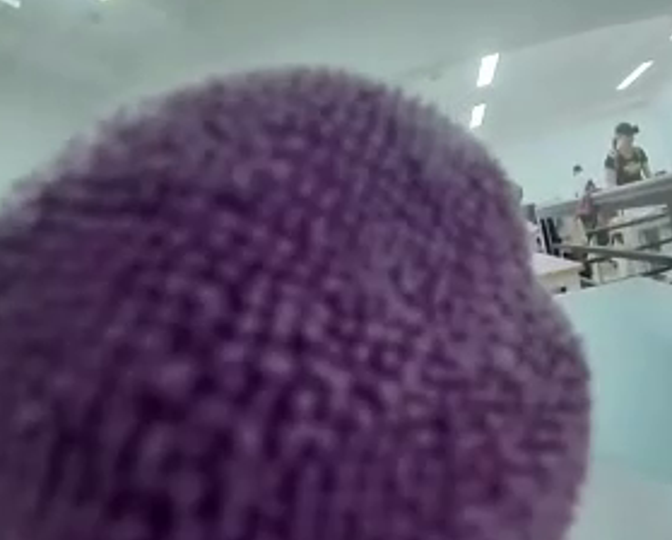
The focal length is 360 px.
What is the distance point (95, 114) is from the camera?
323.0 centimetres

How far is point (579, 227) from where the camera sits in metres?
2.13

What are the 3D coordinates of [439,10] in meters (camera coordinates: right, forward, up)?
(0.815, 2.248, 1.875)

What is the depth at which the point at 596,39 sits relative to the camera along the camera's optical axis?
418.2 cm

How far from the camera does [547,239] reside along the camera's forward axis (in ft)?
7.36

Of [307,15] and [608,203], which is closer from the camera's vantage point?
[608,203]

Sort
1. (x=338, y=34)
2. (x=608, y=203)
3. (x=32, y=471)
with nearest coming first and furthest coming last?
(x=32, y=471) → (x=608, y=203) → (x=338, y=34)

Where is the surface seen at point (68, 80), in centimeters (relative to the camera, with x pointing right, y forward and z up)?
(-281.4, 290.2, 191.9)

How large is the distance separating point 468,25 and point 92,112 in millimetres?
3786

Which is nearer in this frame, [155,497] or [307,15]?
[155,497]

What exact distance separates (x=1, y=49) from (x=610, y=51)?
796.1cm

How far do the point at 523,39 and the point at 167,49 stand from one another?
321.2 centimetres

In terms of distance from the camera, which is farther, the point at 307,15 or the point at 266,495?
the point at 307,15

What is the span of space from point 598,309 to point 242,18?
130.27 inches

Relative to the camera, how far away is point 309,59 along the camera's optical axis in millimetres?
2606

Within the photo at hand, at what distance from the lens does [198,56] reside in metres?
2.88

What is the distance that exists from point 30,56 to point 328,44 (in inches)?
113.32

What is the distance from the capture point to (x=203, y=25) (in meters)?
2.78

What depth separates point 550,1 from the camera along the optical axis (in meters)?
2.01

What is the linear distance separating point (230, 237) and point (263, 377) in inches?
0.96

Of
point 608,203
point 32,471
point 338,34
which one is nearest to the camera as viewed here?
point 32,471

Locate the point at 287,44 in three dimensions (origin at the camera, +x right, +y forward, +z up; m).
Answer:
(-0.375, 2.624, 1.851)

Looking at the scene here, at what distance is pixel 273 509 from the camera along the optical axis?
0.05m
